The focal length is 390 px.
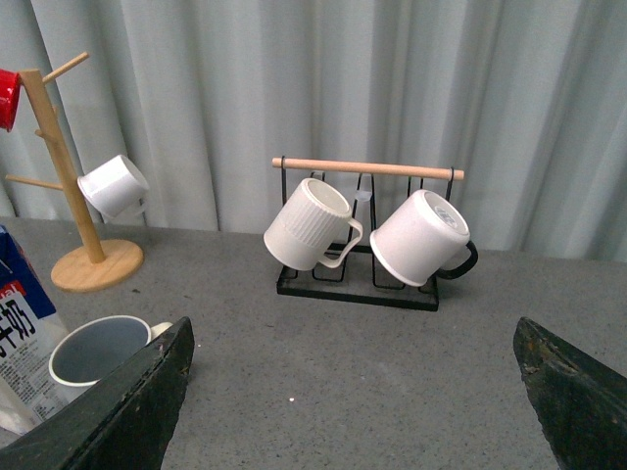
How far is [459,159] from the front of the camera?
0.628 m

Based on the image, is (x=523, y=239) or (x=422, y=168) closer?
(x=422, y=168)

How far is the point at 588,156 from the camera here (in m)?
0.588

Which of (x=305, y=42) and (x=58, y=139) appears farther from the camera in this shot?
(x=305, y=42)

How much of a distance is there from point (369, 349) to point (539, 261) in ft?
1.180

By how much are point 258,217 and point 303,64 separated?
264 millimetres

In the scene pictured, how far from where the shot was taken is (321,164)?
1.717ft

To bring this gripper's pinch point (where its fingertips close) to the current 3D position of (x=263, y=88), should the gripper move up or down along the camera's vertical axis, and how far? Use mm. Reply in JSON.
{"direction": "up", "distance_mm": 242}

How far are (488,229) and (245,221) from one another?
0.426m

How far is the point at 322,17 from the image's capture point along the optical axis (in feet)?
1.767

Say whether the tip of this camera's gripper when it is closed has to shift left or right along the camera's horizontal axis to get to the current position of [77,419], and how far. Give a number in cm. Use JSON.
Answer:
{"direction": "left", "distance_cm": 4.7}

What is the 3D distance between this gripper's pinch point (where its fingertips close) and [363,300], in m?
0.449

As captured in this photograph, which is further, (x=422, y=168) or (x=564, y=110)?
(x=564, y=110)

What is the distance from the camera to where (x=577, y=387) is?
0.077 metres

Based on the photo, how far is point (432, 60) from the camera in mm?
552

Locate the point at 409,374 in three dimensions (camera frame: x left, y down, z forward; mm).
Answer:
(-108, 152, 437)

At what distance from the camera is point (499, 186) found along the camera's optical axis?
2.067 feet

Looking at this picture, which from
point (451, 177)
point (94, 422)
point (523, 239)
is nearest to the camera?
point (94, 422)

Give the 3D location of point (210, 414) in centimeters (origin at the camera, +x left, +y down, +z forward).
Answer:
(10.6, 17.8, 39.5)

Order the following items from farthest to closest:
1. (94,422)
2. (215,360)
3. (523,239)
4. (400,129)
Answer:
(523,239)
(400,129)
(215,360)
(94,422)

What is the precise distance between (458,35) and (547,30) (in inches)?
4.41

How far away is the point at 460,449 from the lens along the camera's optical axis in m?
0.362

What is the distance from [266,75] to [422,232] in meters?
0.315

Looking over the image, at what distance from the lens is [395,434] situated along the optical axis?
1.231 feet

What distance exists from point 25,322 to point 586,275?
72.6 cm

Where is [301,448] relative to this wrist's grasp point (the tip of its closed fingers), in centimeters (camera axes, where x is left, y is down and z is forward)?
(2.0, 17.4, 26.3)

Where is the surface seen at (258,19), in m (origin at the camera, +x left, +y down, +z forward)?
(0.075, -0.294, 0.516)
